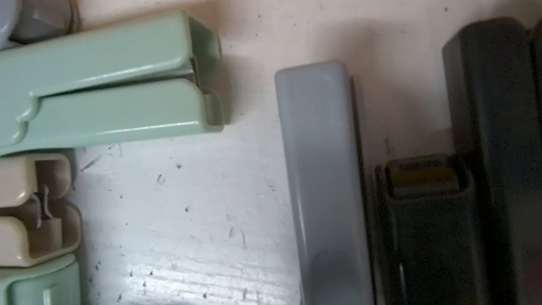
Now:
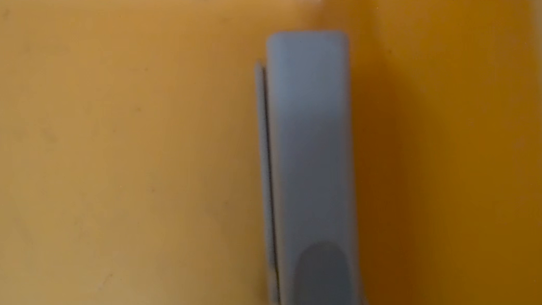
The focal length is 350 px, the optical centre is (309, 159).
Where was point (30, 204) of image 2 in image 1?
out of view
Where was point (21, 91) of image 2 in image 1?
out of view
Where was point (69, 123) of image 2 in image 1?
out of view
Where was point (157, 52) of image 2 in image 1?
out of view
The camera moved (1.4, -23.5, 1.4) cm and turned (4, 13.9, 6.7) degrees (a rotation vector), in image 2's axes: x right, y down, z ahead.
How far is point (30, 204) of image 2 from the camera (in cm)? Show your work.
Match in image 1: out of view, so can't triangulate
Depth ≈ 10.9 cm
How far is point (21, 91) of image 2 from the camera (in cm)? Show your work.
Match in image 1: out of view, so can't triangulate
Depth ≈ 10.8 cm
